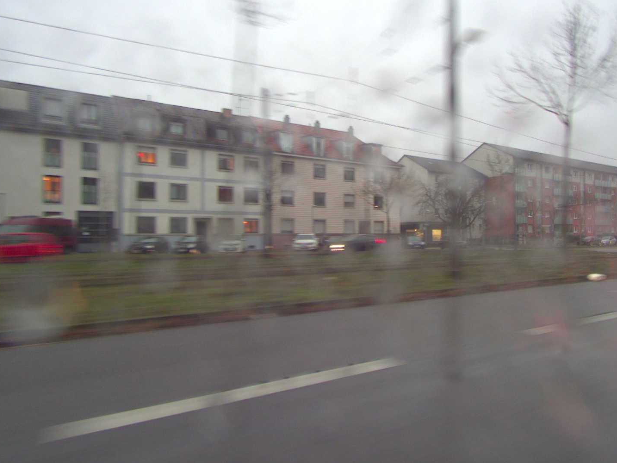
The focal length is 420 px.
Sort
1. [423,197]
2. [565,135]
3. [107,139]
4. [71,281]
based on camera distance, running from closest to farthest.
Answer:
[71,281] < [565,135] < [107,139] < [423,197]

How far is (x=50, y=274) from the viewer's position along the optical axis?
11.5 meters

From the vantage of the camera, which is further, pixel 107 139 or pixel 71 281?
pixel 107 139

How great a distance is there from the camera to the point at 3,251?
63.5 feet

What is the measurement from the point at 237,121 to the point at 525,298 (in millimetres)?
6802

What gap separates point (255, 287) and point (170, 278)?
264 cm

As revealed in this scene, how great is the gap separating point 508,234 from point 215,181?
50.5 metres

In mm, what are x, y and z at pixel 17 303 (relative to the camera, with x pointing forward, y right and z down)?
(6758, -4638, 1108)

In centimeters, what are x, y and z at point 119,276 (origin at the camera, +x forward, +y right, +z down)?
(1080, -482, 111)

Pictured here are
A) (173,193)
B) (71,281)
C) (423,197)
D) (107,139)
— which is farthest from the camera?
(423,197)

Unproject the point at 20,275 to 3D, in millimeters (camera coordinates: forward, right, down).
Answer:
(11186, -7598, 1109)

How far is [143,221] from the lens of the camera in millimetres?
42126

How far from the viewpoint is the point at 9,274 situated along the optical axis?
11.4 meters

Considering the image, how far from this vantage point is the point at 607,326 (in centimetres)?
659

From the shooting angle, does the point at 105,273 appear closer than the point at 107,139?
Yes

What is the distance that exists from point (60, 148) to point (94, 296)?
3220 centimetres

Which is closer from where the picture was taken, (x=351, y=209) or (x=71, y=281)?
(x=71, y=281)

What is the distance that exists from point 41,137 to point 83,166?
3556 mm

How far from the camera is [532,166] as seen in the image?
3040 inches

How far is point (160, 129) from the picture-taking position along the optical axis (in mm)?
38945

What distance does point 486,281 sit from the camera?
10600 millimetres

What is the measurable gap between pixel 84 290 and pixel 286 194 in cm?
4118

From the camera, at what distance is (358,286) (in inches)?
357
